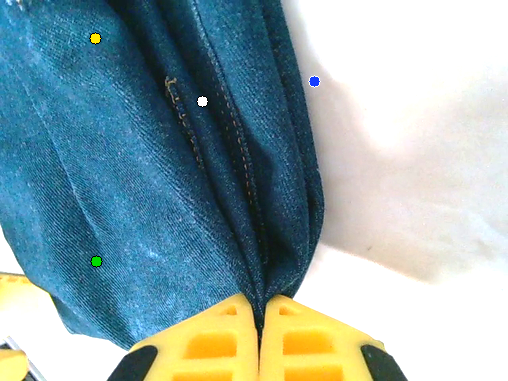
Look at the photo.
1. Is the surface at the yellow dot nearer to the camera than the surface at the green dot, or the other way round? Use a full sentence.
For the surface at the green dot versus the surface at the yellow dot, closer to the camera is the surface at the yellow dot.
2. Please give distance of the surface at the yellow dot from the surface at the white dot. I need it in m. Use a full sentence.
The estimated distance from the surface at the white dot to the surface at the yellow dot is 0.043 metres.
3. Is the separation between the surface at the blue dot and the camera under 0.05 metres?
No.
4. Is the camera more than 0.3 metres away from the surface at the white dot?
No.
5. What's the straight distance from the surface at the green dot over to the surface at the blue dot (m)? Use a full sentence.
The estimated distance from the surface at the blue dot to the surface at the green dot is 0.135 metres.
